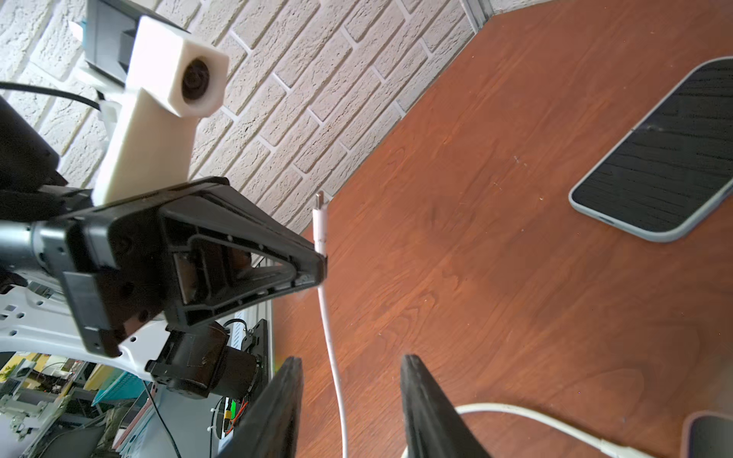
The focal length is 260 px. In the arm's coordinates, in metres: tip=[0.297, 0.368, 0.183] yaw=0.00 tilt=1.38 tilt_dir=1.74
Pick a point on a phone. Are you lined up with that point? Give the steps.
Phone: at (657, 194)
Spot straight below the gripper: (512, 451)
Offset right in the picture ≈ 0.163 m
Offset up in the picture ≈ 0.120 m
Picture right, in the arm's axes = (cos(yaw), sin(yaw)) = (cos(0.00), sin(0.00)) = (1.000, 0.000)
Picture up, in the arm's axes = (-sin(yaw), cos(yaw)) = (0.000, 1.000)
Move = offset right × picture right + offset up × picture up = 0.163 × (1.000, 0.000) + 0.120 × (0.000, 1.000) = (0.163, 0.120) m
Goal = tip + move = (0.297, 0.368) + (0.163, 0.120) = (0.460, 0.488) m
Distance to move = √(0.163² + 0.120²) = 0.202 m
Lined up (within 0.02 m)? 0.202 ≥ 0.02, so no
